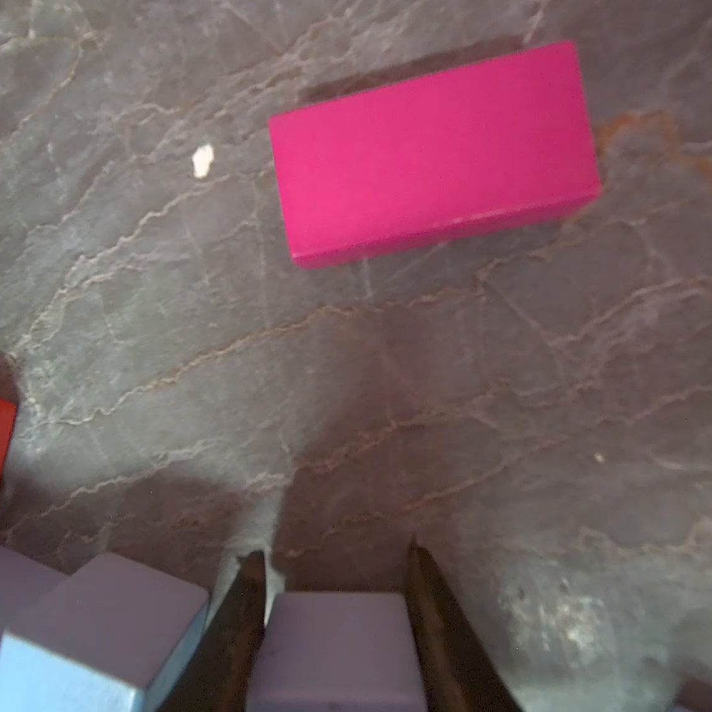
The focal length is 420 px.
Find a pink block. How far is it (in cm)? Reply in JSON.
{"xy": [452, 154], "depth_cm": 8.2}
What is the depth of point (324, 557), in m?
0.100
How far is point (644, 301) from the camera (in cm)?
9.1
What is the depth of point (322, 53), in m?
0.100
